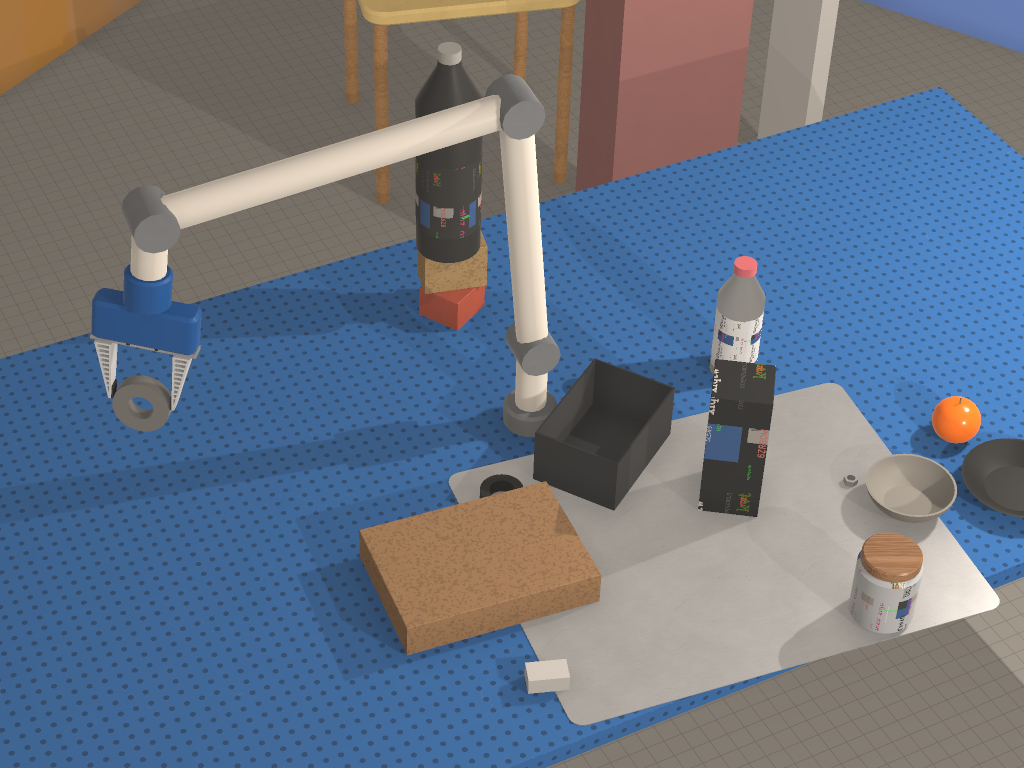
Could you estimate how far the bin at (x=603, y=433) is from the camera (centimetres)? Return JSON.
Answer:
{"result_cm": 277}
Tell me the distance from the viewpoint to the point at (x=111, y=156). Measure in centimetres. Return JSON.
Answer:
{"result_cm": 451}
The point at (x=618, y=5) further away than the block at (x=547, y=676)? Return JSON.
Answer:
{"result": true}
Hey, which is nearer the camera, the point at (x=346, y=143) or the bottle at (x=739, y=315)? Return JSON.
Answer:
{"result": "point at (x=346, y=143)"}
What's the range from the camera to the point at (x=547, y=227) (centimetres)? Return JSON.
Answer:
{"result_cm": 311}
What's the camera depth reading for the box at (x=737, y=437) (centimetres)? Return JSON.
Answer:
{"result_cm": 258}
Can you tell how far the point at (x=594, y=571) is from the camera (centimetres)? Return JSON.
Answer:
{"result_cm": 252}
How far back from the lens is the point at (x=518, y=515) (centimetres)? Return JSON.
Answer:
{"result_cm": 259}
